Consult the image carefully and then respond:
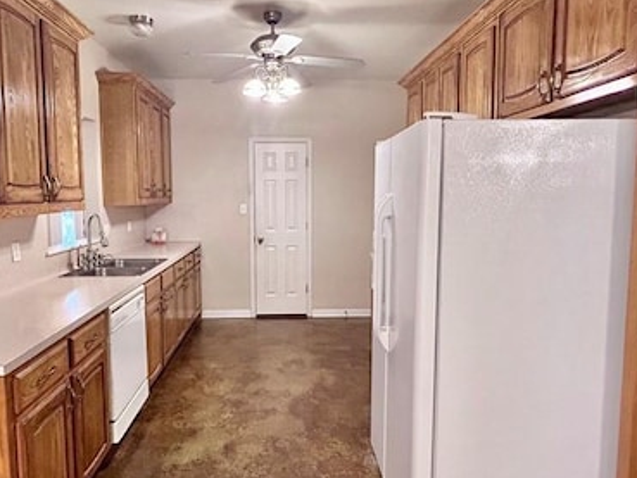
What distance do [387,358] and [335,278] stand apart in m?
3.41

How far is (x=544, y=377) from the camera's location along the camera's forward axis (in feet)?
6.24

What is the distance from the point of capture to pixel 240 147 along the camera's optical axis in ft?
18.2

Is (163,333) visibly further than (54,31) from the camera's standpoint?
Yes

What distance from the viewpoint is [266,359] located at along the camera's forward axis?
14.3ft

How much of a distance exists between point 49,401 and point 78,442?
1.25 feet

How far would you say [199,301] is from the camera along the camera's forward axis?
17.8ft

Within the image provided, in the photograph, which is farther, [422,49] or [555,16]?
[422,49]

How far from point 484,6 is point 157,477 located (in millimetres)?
3152

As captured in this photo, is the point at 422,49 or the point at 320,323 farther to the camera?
the point at 320,323

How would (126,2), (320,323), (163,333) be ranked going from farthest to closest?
(320,323) > (163,333) > (126,2)

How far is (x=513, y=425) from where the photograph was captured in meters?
1.92

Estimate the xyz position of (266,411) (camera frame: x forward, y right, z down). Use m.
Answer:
(3.36, -0.36, 1.17)

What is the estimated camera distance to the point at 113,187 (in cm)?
418

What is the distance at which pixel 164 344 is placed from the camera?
3846mm

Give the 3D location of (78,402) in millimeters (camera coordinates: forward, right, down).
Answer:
(2182, -1091, 741)

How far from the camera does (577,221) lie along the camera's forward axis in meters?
1.83

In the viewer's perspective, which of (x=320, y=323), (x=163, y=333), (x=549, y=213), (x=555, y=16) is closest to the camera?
(x=549, y=213)

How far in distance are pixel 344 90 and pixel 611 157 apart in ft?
13.3

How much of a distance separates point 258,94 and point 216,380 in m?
2.24

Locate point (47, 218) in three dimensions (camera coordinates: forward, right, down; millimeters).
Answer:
(3193, -1817, -138)

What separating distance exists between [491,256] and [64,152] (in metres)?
2.27

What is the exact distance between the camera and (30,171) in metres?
2.29
